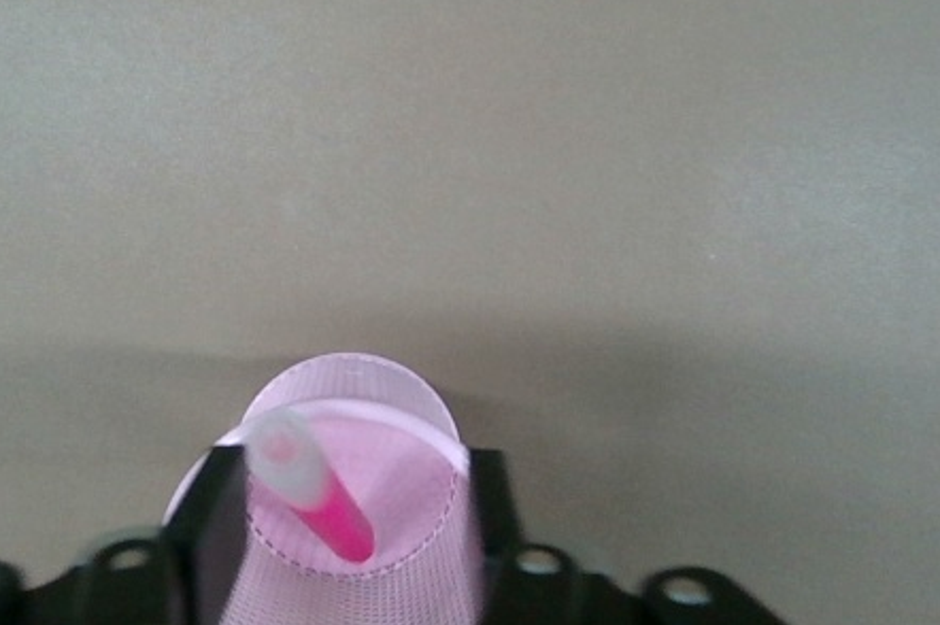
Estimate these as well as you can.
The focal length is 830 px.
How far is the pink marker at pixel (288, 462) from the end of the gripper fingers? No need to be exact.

Approximately 5 centimetres.

